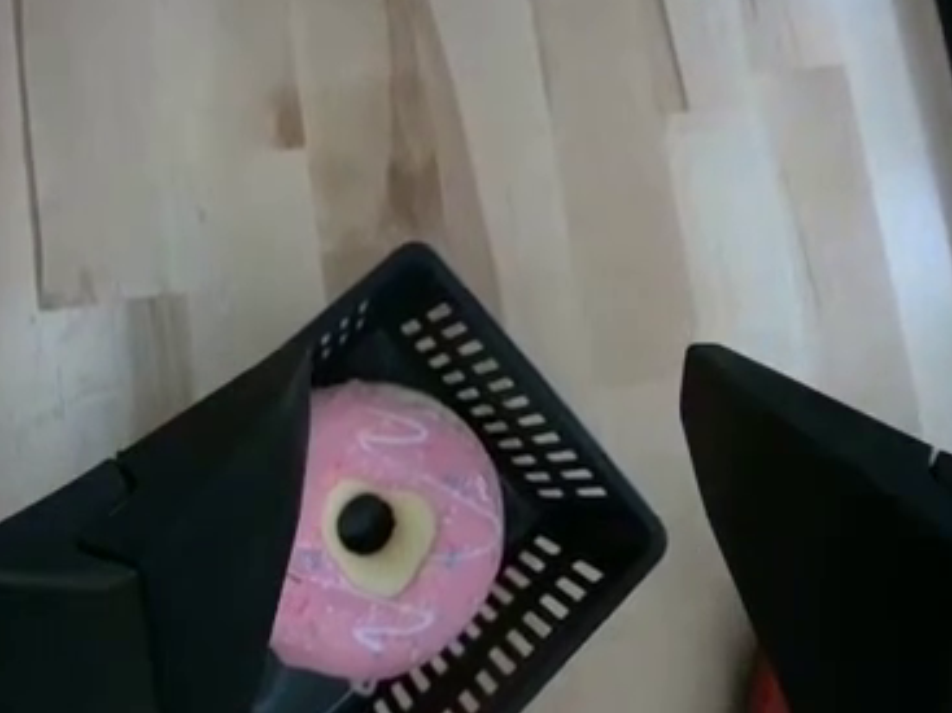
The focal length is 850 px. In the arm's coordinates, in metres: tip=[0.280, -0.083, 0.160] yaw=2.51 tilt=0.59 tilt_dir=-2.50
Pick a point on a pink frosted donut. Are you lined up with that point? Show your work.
Pink frosted donut: at (392, 447)
Spot straight below the gripper: (380, 410)
Gap right in the picture ~ 0.003 m
Gap up in the picture ~ -0.011 m
Picture right, in the arm's axes = (cos(yaw), sin(yaw)) = (cos(2.51), sin(2.51)) = (-0.807, 0.590)
Picture up, in the arm's axes = (-sin(yaw), cos(yaw)) = (-0.590, -0.807)
Move = gap right * picture right + gap up * picture up = 0.003 * (-0.807, 0.590) + (-0.011) * (-0.590, -0.807) = (0.004, 0.011) m
Goal = tip + move = (0.280, -0.083) + (0.004, 0.011) = (0.284, -0.072) m
Length of the move = sqrt(0.004**2 + 0.011**2) = 0.012 m
Lined up (within 0.02 m)? 0.012 < 0.02, so yes
